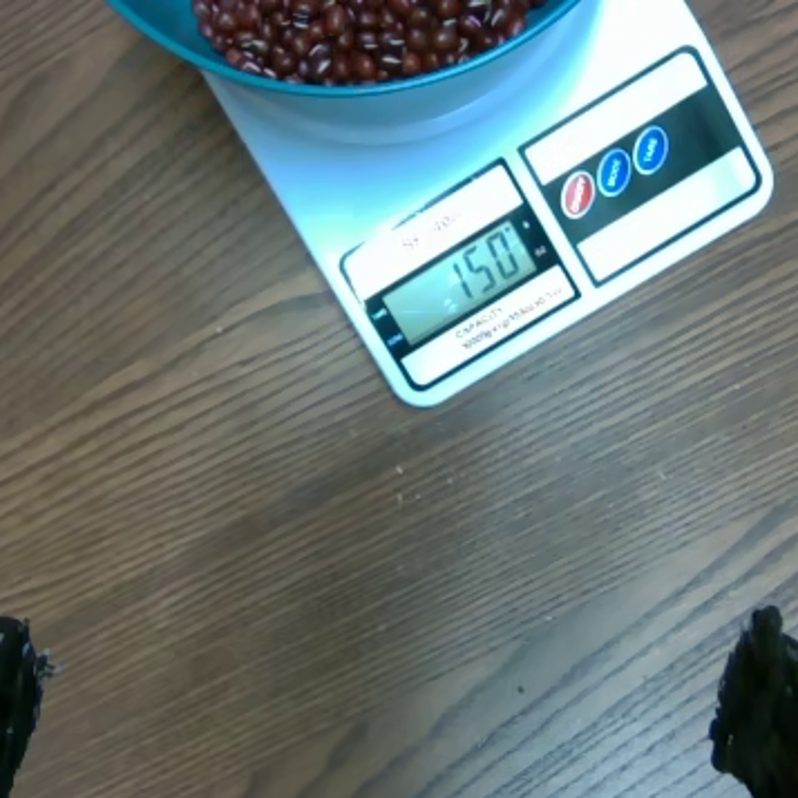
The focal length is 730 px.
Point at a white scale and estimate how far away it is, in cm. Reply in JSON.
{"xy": [490, 211], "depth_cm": 25.1}
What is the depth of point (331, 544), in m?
0.28
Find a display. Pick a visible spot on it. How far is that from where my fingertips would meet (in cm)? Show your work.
Where the fingertips would meet: pixel (384, 661), depth ≈ 9.5 cm
Display: pixel (470, 278), depth ≈ 25.6 cm
Forward = object depth − fingertip depth = 25.6 − 9.5 = 16.1 cm
Right of the fingertips ≈ 2.9 cm
Down from the fingertips ≈ -7.8 cm
Total distance = √(forward² + right² + down²) = √(16.1² + 2.9² + (-7.8)²) = 18.1 cm
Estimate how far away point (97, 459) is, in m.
0.28
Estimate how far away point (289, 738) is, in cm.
28.5
